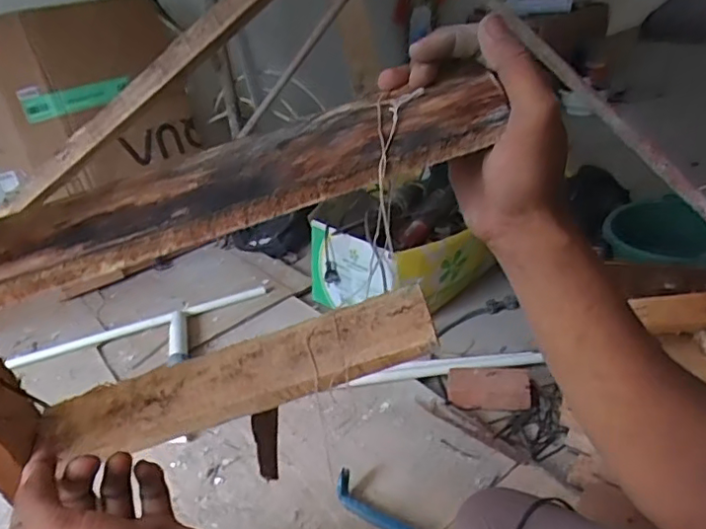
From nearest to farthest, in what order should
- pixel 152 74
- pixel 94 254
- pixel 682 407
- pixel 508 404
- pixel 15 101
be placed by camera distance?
pixel 94 254 < pixel 682 407 < pixel 152 74 < pixel 508 404 < pixel 15 101

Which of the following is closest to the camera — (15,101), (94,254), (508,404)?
(94,254)

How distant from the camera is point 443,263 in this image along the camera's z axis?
1.312 metres

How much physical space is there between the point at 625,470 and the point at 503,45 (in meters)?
0.274

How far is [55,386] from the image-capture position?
132.4 cm

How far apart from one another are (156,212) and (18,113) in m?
1.505

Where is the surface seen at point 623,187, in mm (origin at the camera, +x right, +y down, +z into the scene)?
(700, -201, 1525)

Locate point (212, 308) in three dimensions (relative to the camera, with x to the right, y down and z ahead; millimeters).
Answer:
(-357, 112, 1481)

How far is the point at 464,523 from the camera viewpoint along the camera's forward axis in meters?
0.699

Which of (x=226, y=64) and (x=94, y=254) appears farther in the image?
(x=226, y=64)

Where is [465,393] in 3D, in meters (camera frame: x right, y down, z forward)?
(0.221, 0.253, 1.152)

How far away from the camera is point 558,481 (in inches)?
38.70

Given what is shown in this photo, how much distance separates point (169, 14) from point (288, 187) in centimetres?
149.3

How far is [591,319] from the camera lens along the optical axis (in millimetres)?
343

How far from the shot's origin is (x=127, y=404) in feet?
1.522

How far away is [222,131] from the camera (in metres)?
1.966

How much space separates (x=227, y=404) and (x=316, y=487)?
2.137ft

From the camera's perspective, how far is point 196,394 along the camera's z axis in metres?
0.453

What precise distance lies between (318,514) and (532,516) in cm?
43.3

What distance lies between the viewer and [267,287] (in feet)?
5.056

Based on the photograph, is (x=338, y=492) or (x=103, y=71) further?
(x=103, y=71)

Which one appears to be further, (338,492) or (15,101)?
(15,101)

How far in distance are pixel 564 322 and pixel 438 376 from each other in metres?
0.868
